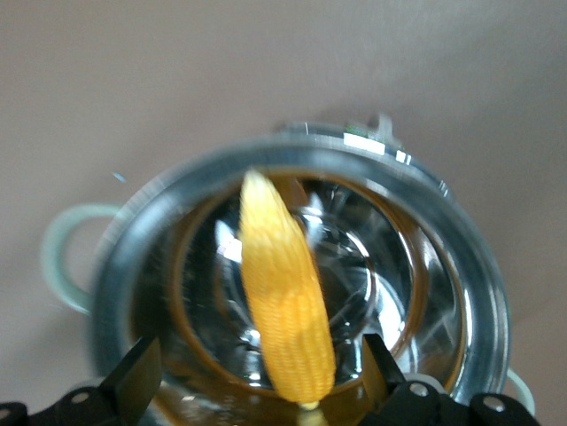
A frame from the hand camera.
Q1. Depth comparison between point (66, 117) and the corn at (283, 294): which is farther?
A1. point (66, 117)

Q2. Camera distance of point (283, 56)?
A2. 287 millimetres

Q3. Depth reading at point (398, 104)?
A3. 289 millimetres

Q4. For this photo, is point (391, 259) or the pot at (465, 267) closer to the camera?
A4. the pot at (465, 267)

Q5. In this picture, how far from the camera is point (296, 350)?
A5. 208 millimetres

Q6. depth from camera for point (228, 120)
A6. 300 millimetres

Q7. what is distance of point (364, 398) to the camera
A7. 246 millimetres

